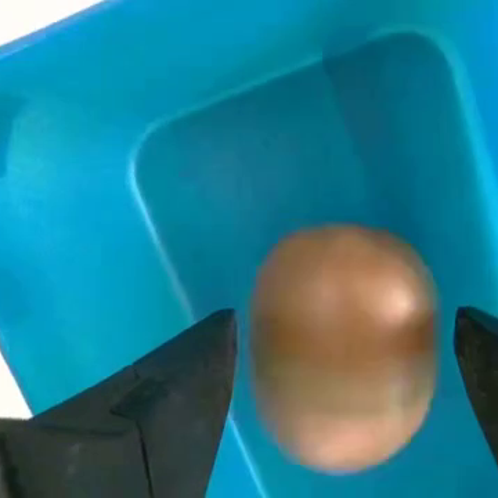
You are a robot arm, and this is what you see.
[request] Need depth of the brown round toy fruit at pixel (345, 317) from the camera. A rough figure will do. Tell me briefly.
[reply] 10 cm or so.
